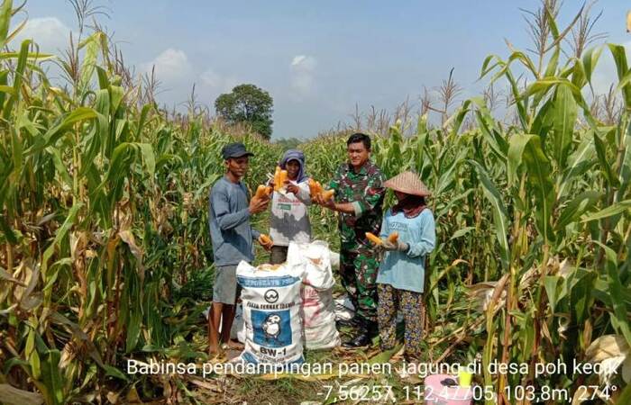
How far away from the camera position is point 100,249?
2299mm

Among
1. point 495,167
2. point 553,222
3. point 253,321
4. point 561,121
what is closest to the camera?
point 561,121

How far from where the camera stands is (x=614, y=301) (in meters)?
1.89

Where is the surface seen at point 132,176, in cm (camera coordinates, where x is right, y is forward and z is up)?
(-120, 286, 17)

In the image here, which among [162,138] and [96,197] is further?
[162,138]

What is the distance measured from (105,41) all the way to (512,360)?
292 cm

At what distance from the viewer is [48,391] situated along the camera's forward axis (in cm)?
206

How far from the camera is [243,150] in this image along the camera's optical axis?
346cm

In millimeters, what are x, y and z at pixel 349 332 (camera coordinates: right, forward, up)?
(321, 4145, -1239)

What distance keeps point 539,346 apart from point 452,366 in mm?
1045

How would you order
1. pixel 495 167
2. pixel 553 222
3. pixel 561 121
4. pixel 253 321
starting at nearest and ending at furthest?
pixel 561 121, pixel 553 222, pixel 253 321, pixel 495 167

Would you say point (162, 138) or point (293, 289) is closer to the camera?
point (293, 289)

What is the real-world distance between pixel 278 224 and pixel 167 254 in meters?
1.01

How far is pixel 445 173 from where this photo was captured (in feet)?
11.6

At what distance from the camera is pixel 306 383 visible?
3223 millimetres

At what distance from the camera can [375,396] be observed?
3.07m

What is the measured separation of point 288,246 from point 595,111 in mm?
3826

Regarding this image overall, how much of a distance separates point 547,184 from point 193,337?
3.12 meters

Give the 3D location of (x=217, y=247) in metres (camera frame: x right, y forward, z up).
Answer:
(-0.77, 3.45, -0.36)

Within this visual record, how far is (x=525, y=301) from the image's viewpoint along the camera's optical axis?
2.87 m

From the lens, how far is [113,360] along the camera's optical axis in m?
2.56

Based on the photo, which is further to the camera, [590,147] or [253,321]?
[253,321]

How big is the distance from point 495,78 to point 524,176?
531 mm
